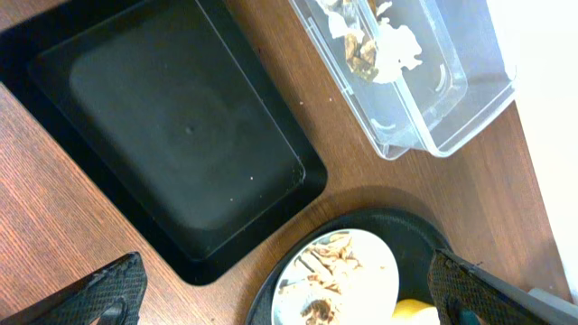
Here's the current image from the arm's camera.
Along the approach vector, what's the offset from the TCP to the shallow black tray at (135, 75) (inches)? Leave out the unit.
8.7

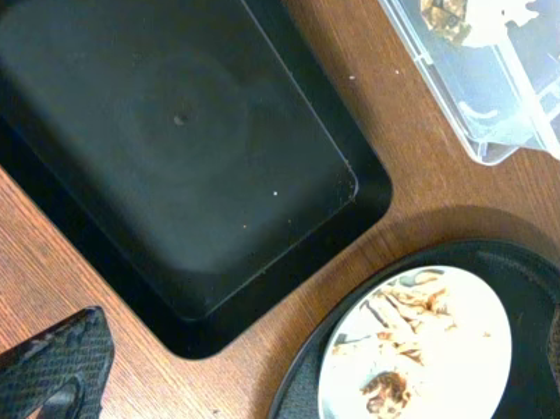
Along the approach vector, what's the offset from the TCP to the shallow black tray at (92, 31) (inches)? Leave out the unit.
8.5

